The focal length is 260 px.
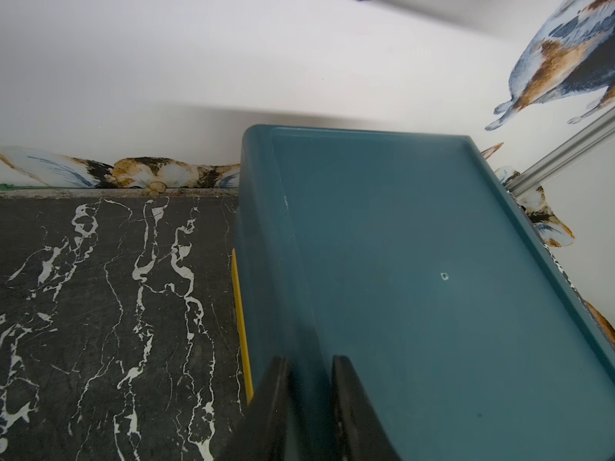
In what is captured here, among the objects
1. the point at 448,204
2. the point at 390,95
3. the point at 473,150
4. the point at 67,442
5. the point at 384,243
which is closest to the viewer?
the point at 384,243

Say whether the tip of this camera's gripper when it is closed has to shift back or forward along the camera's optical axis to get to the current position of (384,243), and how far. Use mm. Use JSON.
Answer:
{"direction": "forward", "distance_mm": 41}

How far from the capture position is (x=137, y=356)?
262mm

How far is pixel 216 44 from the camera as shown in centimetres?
23.5

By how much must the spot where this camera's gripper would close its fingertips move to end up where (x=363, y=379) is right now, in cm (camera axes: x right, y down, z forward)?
(2.0, 0.6, 0.6)

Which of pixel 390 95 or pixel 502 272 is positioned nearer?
pixel 502 272

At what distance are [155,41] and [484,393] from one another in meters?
0.32

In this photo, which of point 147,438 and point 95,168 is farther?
point 95,168

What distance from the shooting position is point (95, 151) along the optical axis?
30.6 cm

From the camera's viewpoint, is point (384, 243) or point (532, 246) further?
point (532, 246)

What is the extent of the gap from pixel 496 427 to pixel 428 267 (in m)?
0.07

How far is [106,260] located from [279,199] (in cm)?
27.0

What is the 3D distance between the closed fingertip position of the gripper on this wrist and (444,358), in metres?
0.06

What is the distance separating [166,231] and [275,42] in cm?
23.6

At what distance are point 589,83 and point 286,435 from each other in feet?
2.09

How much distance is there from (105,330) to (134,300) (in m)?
0.03

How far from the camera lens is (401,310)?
4.78 inches

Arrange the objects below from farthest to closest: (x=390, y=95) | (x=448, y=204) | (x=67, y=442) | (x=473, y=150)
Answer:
(x=390, y=95) > (x=67, y=442) > (x=473, y=150) > (x=448, y=204)

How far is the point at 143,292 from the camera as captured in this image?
28.8cm

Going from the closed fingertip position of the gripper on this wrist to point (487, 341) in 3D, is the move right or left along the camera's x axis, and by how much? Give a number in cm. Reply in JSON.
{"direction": "right", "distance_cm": 8.6}

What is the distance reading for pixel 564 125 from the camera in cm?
48.8

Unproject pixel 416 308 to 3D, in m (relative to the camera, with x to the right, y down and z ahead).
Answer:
(0.052, 0.035, 0.124)

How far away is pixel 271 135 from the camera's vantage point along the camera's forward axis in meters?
0.15

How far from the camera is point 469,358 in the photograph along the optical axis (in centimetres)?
11.9

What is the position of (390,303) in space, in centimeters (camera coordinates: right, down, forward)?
(3.9, 3.2, 12.2)

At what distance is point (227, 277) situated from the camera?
31.9 centimetres

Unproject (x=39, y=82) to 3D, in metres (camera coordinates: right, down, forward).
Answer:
(-0.240, -0.124, 0.232)
